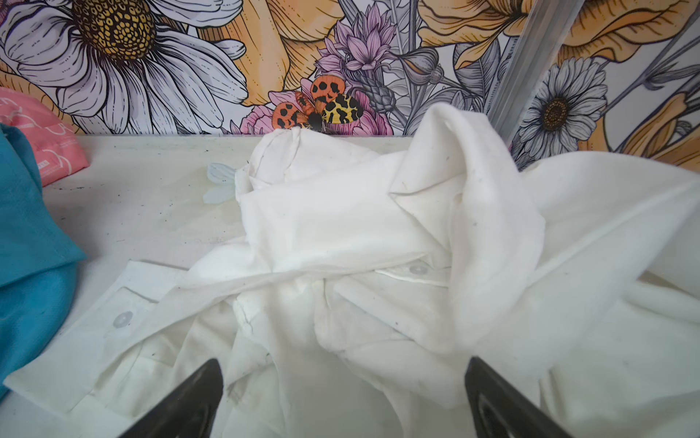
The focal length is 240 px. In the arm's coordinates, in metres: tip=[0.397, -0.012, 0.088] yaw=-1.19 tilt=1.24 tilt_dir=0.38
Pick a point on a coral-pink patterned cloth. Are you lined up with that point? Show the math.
Coral-pink patterned cloth: at (59, 156)
Spot straight below the gripper: (339, 416)
Error right in the picture ≈ -0.347 m
Error up in the picture ≈ 0.249 m
Picture right, in the arm's axes = (cos(yaw), sin(yaw)) = (cos(-1.19), sin(-1.19)) = (0.372, -0.928)
Picture up, in the arm's axes = (-sin(yaw), cos(yaw)) = (0.928, 0.372)
Move = error right × picture right + error up × picture up = -0.347 × (0.372, -0.928) + 0.249 × (0.928, 0.372) = (0.102, 0.415) m
Goal = tip + move = (0.397, -0.012) + (0.102, 0.415) = (0.499, 0.403) m
Distance to move = √(0.102² + 0.415²) = 0.427 m
Lined up (within 0.02 m)? 0.427 ≥ 0.02, so no
